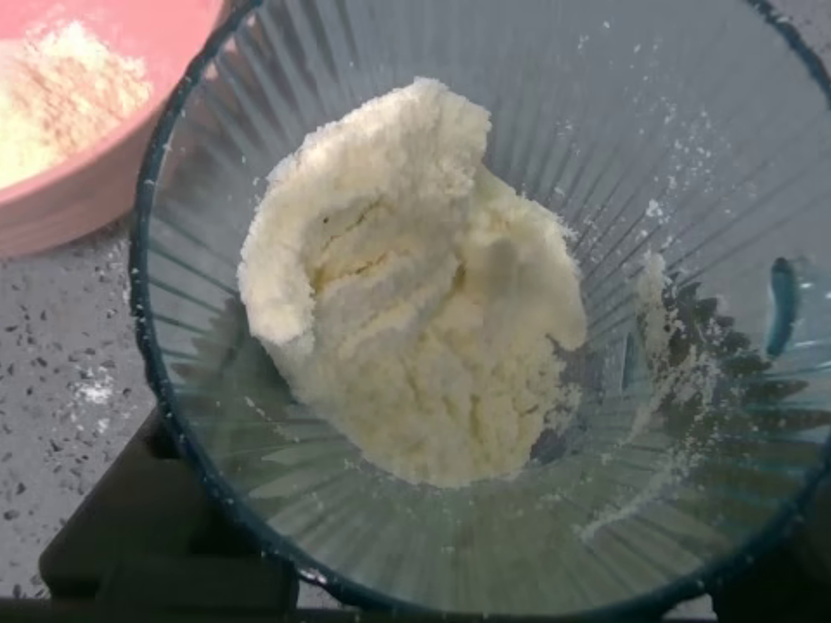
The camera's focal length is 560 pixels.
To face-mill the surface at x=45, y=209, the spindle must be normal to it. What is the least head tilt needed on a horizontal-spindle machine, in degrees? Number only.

11

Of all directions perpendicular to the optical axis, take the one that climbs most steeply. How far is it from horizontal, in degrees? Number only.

19

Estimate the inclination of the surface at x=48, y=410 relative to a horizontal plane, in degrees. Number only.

0

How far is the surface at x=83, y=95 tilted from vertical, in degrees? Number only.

61

